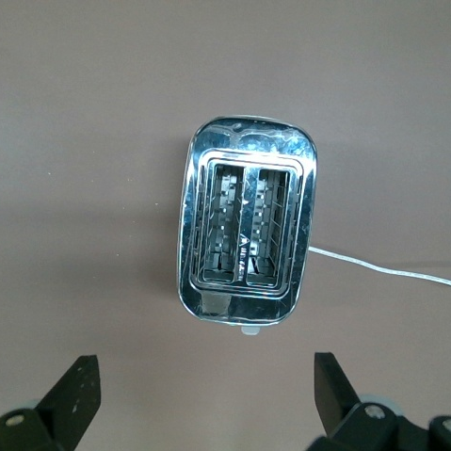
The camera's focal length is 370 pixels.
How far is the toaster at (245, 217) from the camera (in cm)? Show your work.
True size: about 24.5 cm
Endpoints: (235, 324), (255, 116)
Size in pixels = sqrt((255 - 235)^2 + (324 - 116)^2) = 209 px
Depth = focal length * true size / size in pixels = 370 * 24.5 / 209 = 43.4 cm
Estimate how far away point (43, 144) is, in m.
0.586
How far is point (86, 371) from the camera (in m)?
0.142
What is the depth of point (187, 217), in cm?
42.6
